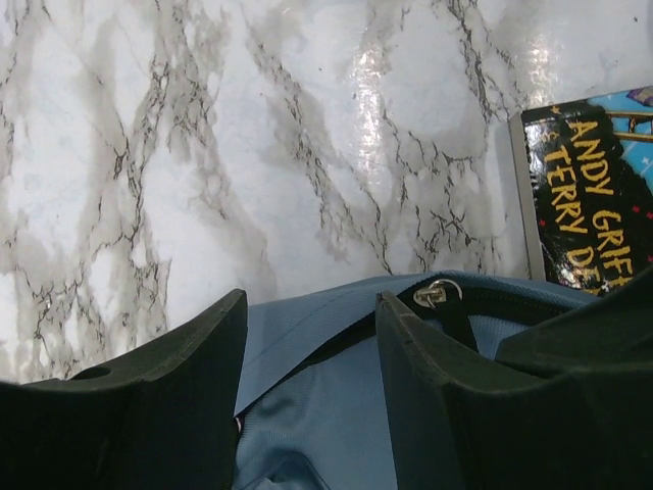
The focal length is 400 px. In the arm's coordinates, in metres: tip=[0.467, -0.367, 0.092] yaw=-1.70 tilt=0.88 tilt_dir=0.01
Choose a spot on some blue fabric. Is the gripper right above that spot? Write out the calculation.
Blue fabric: pixel (316, 433)
Where the gripper would land: (338, 284)
Offset right in the picture ≈ -0.010 m
Offset up in the picture ≈ -0.076 m
Picture right, in the arm's axes = (cos(yaw), sin(yaw)) = (cos(-1.70), sin(-1.70)) = (-0.129, -0.992)
Picture up, in the arm's axes = (-sin(yaw), cos(yaw)) = (0.992, -0.129)
Move = offset right × picture right + offset up × picture up = -0.010 × (-0.129, -0.992) + (-0.076) × (0.992, -0.129) = (-0.074, 0.020) m
Goal = tip + move = (0.467, -0.367) + (-0.074, 0.020) = (0.393, -0.347) m
Distance to move = √((-0.074)² + 0.020²) = 0.077 m
Lined up (within 0.02 m)? 0.077 ≥ 0.02, so no
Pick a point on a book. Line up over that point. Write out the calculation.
Book: pixel (584, 152)
Where the gripper would land: (338, 284)
Offset right in the picture ≈ 0.113 m
Offset up in the picture ≈ 0.061 m
Picture right, in the arm's axes = (cos(yaw), sin(yaw)) = (cos(-1.70), sin(-1.70)) = (-0.129, -0.992)
Picture up, in the arm's axes = (-sin(yaw), cos(yaw)) = (0.992, -0.129)
Move = offset right × picture right + offset up × picture up = 0.113 × (-0.129, -0.992) + 0.061 × (0.992, -0.129) = (0.046, -0.120) m
Goal = tip + move = (0.467, -0.367) + (0.046, -0.120) = (0.513, -0.487) m
Distance to move = √(0.046² + (-0.120)²) = 0.129 m
Lined up before moving (within 0.02 m)? 0.129 ≥ 0.02, so no
